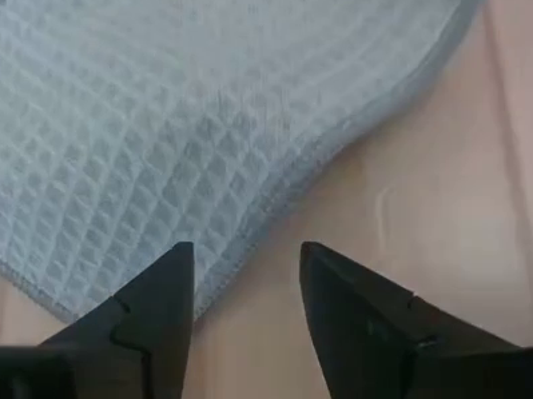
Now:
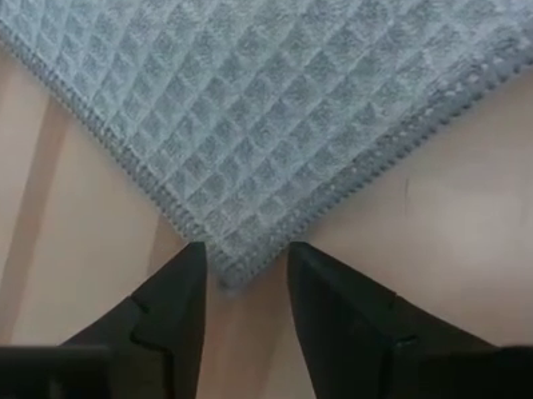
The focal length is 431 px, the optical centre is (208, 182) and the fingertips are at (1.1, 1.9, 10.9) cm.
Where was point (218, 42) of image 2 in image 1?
[83, 205]
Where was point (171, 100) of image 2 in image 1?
[63, 251]
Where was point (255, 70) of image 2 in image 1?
[117, 220]
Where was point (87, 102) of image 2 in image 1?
[2, 259]
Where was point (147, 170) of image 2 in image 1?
[61, 305]
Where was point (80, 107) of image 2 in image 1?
out of view
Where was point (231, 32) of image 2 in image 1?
[91, 198]
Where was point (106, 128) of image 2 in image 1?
[21, 278]
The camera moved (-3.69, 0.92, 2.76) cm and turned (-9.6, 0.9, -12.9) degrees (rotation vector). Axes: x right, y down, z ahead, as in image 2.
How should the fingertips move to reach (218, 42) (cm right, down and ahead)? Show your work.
Match in image 1: (83, 205)
Lens distortion: small
Corrected for the turn = (83, 205) rotated by (9.6, -0.9, 12.9) degrees = (80, 103)
Parallax in x = 80 - 218 = -138 px
Pixels from centre = 80 - 208 = -128 px
Depth = (focal length * move right - pixels from centre * move ahead) / parallax = (431 * (-3.69) - (-128) * 2.76) / (-138) = (-1590.39 - (-353.28)) / (-138) = -1237.11 / (-138) = 9.0 cm
Right of the camera = (x - centre x) * depth / focal length = (218 - 208) * 9.0 / 431 = 0.2 cm
Down from the camera = (y - centre y) * depth / focal length = (42 - 182) * 9.0 / 431 = -2.9 cm
From the fingertips = (right, down, depth) - fingertips = (0.2, -2.9, 9.0) - (1.1, 1.9, 10.9) = (-0.9, -4.8, -1.9) cm
Between the fingers? no
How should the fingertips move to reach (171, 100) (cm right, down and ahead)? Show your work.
Match in image 1: (63, 251)
Lens distortion: small
Corrected for the turn = (63, 251) rotated by (9.6, -0.9, 12.9) degrees = (53, 144)
Parallax in x = 53 - 171 = -118 px
Pixels from centre = 53 - 208 = -155 px
Depth = (focal length * move right - pixels from centre * move ahead) / parallax = (431 * (-3.69) - (-155) * 2.76) / (-118) = (-1590.39 - (-427.8)) / (-118) = -1162.59 / (-118) = 9.9 cm
Right of the camera = (x - centre x) * depth / focal length = (171 - 208) * 9.9 / 431 = -0.8 cm
Down from the camera = (y - centre y) * depth / focal length = (100 - 182) * 9.9 / 431 = -1.9 cm
From the fingertips = (right, down, depth) - fingertips = (-0.8, -1.9, 9.9) - (1.1, 1.9, 10.9) = (-1.9, -3.8, -1.0) cm
Between the fingers? no
